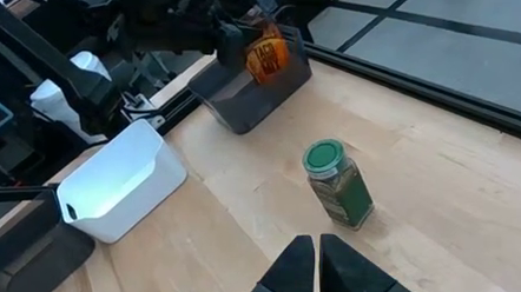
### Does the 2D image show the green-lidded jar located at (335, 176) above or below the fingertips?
In the 2D image, the green-lidded jar located at (335, 176) is above the fingertips.

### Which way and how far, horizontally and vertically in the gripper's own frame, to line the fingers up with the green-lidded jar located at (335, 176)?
It's 4.6 cm to the right and 7.0 cm down in the gripper's frame.

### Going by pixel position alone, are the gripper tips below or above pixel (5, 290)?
The gripper tips appear above pixel (5, 290) in the image.

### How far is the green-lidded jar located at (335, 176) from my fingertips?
I'd put it at 27.4 cm.

